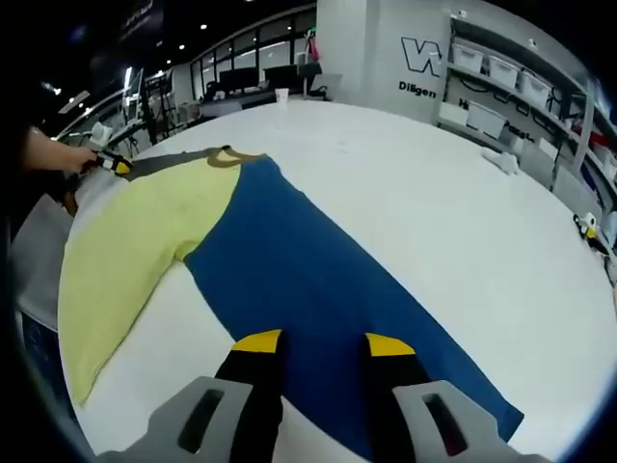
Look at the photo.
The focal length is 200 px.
Between the surface at (x=232, y=124) and the surface at (x=466, y=293), the one lying at greater depth is the surface at (x=232, y=124).
Looking through the camera, the surface at (x=427, y=177) is about 0.284 metres away.
Of the surface at (x=221, y=119) and the surface at (x=200, y=185), the camera is closer to the surface at (x=200, y=185).
The camera sees the surface at (x=236, y=313) at a depth of 0.129 metres.
Measured point to point, the surface at (x=221, y=119) and the surface at (x=466, y=293) are 0.938 metres apart.
The surface at (x=395, y=209) appears at a camera distance of 0.219 metres.
Going straight from the surface at (x=236, y=313) to the surface at (x=232, y=124) covers 0.644 metres.
The surface at (x=395, y=209) and the surface at (x=427, y=177) sit about 0.127 metres from each other.
